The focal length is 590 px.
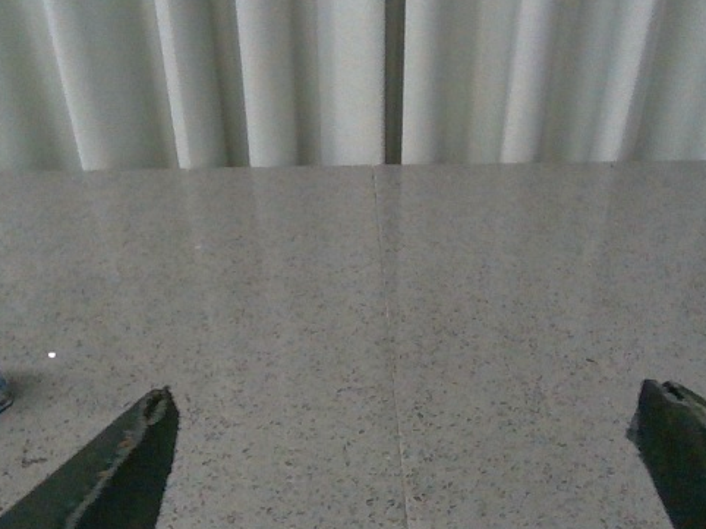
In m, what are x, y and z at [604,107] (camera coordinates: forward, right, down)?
(0.674, 0.288, -0.180)

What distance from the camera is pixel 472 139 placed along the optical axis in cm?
69.5

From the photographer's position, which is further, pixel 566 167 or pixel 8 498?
pixel 566 167

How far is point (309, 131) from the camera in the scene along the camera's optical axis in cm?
69.2

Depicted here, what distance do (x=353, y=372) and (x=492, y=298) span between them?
5.13 inches

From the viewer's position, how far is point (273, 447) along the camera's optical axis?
0.301 metres

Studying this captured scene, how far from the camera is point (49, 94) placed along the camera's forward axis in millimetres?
667

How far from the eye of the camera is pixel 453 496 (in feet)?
0.905

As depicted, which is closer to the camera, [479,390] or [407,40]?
[479,390]

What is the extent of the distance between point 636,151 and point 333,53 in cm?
38.4

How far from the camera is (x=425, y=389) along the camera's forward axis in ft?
1.114

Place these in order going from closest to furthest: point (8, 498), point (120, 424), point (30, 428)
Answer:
1. point (120, 424)
2. point (8, 498)
3. point (30, 428)

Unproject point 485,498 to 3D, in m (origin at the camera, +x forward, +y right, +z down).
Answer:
(0.274, 0.063, 0.111)

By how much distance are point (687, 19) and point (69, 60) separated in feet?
2.198

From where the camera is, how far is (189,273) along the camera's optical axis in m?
0.458

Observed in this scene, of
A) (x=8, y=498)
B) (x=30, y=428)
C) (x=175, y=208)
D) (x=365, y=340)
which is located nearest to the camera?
(x=8, y=498)

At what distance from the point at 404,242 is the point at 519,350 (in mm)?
163

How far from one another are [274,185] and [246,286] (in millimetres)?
210

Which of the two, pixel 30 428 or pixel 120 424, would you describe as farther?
pixel 30 428

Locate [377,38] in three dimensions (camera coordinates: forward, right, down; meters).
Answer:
(0.611, 0.025, -0.236)

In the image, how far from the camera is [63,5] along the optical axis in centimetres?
59.3

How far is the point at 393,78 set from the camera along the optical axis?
649 mm

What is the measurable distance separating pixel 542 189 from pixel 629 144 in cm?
16.5
